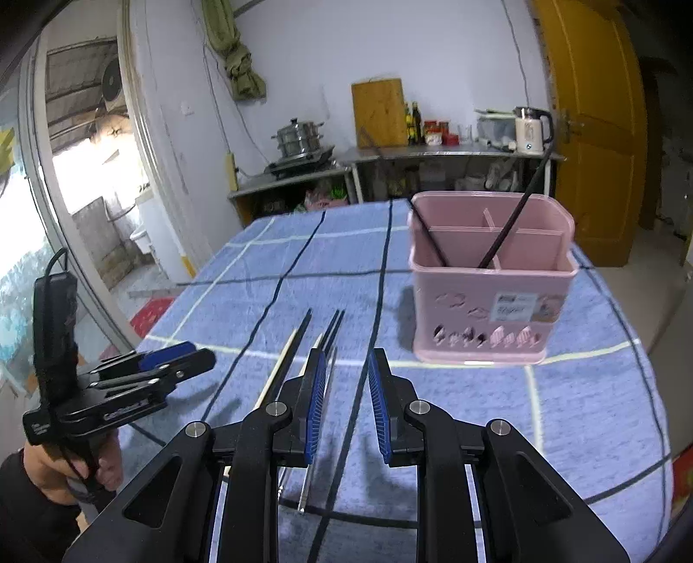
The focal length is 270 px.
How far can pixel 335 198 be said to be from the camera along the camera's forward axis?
4.346ft

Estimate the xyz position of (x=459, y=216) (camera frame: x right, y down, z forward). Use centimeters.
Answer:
(11.7, -7.7, 24.7)

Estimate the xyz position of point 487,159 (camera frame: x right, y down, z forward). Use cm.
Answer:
(87.4, -81.2, 131.8)

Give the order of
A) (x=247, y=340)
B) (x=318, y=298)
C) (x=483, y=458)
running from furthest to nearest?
(x=318, y=298), (x=247, y=340), (x=483, y=458)

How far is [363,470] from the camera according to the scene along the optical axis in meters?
0.18

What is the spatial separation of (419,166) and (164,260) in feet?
6.37

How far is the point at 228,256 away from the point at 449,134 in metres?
1.42

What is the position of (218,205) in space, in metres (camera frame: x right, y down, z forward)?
(-0.705, -0.484, 1.318)

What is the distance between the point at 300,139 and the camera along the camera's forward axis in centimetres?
127.4

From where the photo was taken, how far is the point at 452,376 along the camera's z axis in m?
0.23

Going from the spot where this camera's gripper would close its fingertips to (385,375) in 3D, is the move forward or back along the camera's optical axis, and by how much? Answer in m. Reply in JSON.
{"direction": "back", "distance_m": 0.028}

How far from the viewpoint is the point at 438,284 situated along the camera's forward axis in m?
0.20

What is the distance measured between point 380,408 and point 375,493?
141 mm

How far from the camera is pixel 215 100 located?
3.735 feet

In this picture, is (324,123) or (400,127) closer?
(400,127)

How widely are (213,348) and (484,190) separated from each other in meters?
1.59

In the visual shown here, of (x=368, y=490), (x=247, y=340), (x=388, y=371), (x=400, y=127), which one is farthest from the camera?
(x=400, y=127)

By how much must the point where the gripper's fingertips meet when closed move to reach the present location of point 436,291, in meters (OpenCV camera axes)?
(0.072, -0.037, 0.076)

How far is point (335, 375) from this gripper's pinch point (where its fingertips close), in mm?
146

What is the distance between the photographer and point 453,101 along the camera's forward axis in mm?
1192

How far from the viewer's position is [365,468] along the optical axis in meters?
0.18

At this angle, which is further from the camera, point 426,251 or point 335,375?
point 335,375

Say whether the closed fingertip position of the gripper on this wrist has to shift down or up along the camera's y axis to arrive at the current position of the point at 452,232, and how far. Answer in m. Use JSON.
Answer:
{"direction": "up", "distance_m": 0.088}

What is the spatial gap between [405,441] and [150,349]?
0.45 meters

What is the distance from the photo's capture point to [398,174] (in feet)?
4.81

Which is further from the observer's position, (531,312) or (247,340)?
(247,340)

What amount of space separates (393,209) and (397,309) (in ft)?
1.05
